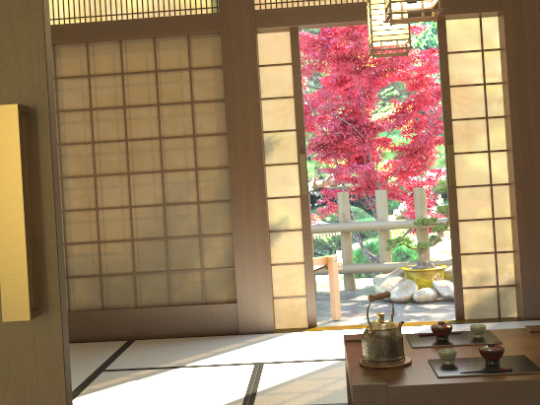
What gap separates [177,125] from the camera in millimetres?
6489

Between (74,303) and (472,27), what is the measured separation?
3615mm

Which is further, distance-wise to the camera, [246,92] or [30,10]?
[246,92]

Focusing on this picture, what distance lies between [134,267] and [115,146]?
917 millimetres

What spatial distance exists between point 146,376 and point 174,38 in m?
2.57

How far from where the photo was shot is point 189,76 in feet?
21.2

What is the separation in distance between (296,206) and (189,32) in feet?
4.98

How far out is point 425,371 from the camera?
3505 mm

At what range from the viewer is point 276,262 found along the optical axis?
6.60 metres

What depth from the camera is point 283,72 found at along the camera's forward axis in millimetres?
6543

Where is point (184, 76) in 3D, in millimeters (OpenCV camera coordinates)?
(-636, -941, 6471)

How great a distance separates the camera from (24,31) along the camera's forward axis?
1.24 metres

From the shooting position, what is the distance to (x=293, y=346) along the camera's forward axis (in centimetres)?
587

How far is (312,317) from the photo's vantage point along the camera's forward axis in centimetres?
659

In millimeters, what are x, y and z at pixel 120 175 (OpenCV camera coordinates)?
(-1118, -200, 6523)

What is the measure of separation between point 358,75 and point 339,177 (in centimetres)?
120

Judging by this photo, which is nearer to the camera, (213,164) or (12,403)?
(12,403)

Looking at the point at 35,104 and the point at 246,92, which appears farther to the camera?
the point at 246,92

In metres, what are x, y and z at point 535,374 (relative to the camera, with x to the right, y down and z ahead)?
(1.00, 0.65, 3.35)

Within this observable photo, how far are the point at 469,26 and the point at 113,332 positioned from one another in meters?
3.49

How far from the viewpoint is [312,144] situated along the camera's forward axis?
9615mm
